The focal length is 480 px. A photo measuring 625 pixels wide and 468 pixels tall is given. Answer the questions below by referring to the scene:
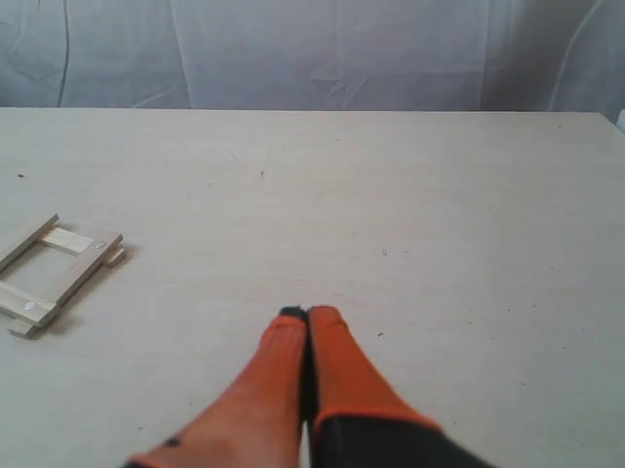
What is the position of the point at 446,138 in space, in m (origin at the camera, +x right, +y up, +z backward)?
(0.171, 0.094, -0.609)

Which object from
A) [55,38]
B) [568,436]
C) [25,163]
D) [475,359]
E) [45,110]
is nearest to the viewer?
[568,436]

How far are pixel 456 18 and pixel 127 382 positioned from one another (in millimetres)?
646

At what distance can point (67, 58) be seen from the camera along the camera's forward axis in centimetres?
80.8

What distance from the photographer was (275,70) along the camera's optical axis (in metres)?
0.777

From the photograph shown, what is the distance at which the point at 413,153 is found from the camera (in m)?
0.577

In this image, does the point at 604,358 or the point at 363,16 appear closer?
the point at 604,358

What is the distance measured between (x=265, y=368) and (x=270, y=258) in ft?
1.081

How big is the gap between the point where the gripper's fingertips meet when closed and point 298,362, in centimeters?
3.1

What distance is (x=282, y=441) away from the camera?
0.064 metres

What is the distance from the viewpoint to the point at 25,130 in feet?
2.110

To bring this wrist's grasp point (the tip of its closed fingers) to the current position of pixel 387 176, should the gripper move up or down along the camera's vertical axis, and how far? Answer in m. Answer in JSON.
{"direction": "up", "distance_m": 0.072}

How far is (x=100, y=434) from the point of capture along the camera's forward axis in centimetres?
28.5

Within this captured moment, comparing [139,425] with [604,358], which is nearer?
[139,425]

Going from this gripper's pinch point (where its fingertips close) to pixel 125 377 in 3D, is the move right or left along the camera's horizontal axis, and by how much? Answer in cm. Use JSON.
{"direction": "left", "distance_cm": 12.1}

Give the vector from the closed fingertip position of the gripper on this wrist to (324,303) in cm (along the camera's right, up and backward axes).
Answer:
(1.1, -3.8, -25.0)

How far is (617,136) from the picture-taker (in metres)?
0.606

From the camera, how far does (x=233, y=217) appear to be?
18.35 inches

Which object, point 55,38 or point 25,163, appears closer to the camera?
point 25,163

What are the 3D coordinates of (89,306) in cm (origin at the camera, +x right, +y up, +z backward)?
(-16.9, -7.1, -37.0)

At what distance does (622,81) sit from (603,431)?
0.642 metres

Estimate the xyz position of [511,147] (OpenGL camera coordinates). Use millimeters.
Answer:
(242, 80, -586)

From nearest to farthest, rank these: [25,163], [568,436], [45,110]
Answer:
[568,436], [25,163], [45,110]

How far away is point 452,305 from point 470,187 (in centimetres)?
18.3

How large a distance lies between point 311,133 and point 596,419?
0.443 meters

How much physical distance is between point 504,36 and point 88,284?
64.9 cm

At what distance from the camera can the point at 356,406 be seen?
0.244 feet
